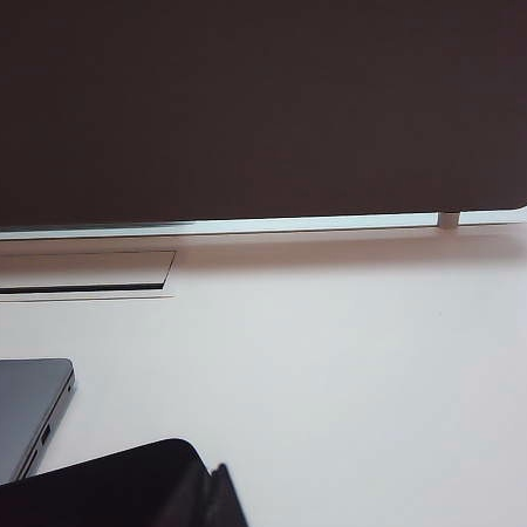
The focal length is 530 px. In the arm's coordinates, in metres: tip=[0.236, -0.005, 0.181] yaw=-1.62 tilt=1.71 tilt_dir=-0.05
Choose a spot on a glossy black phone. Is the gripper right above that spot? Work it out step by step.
Glossy black phone: at (56, 505)
Spot straight below the gripper: below the picture
Gap right in the picture ≈ -0.105 m
Gap up in the picture ≈ 0.136 m
Picture right, in the arm's axes = (cos(yaw), sin(yaw)) = (cos(-1.62), sin(-1.62)) = (-0.049, -0.999)
Picture up, in the arm's axes = (-sin(yaw), cos(yaw)) = (0.999, -0.049)
Move = gap right · picture right + gap up · picture up = -0.105 · (-0.049, -0.999) + 0.136 · (0.999, -0.049) = (0.141, 0.098) m
New position = tip + move = (0.236, -0.005) + (0.141, 0.098) = (0.377, 0.093) m
Length of the move = √(0.141² + 0.098²) = 0.172 m
Lined up (within 0.02 m)? 0.172 ≥ 0.02, so no
